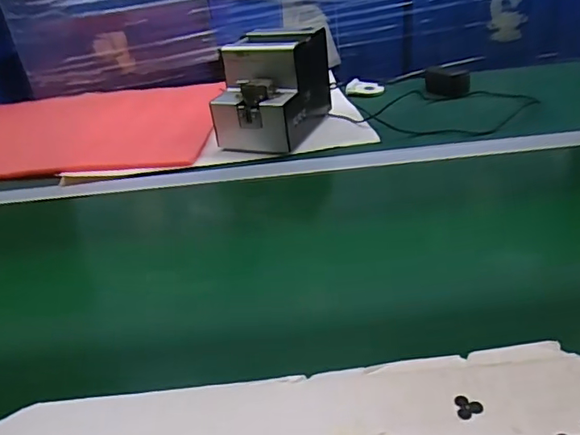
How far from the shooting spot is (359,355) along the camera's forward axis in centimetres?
134.3

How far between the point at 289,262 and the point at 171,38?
58.4 centimetres

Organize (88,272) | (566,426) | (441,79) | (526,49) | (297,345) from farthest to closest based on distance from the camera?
(297,345) > (526,49) > (88,272) > (441,79) > (566,426)

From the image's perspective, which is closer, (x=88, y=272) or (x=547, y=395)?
(x=547, y=395)

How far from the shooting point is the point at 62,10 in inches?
41.31

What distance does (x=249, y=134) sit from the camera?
2.575ft

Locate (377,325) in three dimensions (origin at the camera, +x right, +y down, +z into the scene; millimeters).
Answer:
(228, 280, 1367)

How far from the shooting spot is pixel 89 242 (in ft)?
3.462

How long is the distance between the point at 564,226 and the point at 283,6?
85.5 centimetres

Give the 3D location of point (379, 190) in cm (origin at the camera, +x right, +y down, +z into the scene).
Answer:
(23.1, -6.9, 135.0)

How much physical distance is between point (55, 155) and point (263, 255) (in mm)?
524

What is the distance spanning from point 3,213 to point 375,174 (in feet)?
2.756

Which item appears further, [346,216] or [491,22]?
[346,216]

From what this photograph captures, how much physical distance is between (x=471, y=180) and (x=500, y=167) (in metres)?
0.076

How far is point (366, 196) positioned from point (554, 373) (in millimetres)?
978

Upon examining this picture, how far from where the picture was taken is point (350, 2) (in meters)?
1.075

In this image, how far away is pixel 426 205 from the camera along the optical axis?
1363mm

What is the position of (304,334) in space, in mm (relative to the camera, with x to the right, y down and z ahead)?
(35, 292, 1307)

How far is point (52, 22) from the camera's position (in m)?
1.055

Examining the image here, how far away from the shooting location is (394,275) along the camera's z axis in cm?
137.7

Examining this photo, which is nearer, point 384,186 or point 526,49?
point 526,49

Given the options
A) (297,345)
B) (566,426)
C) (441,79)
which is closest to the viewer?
(566,426)

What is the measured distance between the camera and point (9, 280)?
0.922 metres
